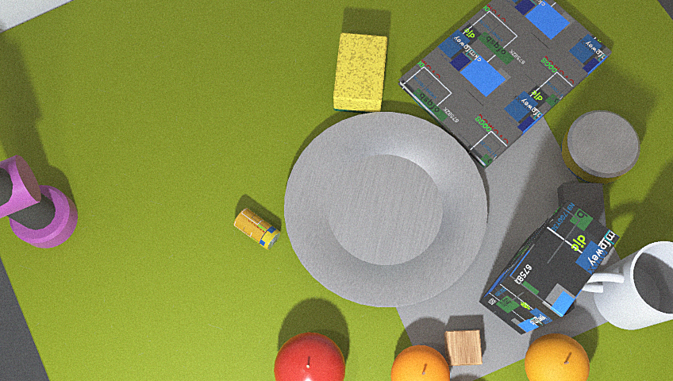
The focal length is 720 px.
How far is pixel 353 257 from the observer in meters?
0.842

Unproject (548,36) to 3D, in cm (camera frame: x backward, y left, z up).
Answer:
(-91.4, -26.7, 19.4)

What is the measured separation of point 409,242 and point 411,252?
1.2cm

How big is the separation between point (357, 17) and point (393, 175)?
0.725 ft

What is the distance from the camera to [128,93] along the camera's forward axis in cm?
91.4

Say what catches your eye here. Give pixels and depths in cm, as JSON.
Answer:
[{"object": "block", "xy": [463, 348], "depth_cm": 79.1}, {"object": "book", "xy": [503, 73], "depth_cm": 89.9}]

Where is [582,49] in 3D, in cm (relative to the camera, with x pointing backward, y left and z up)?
(-90.8, -30.9, 17.7)

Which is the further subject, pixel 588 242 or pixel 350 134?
pixel 350 134

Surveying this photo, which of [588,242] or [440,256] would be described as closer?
[588,242]

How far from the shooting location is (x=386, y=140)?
2.885 feet

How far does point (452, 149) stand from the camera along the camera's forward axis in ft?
2.851

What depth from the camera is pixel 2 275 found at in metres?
1.664

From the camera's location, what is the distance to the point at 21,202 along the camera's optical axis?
0.734 metres

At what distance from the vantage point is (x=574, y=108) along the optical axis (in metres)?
0.900

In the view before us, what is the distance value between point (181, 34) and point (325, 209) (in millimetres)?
304

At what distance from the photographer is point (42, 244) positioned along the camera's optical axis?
0.833m

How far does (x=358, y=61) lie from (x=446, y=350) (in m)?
0.356

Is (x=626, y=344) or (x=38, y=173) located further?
(x=38, y=173)
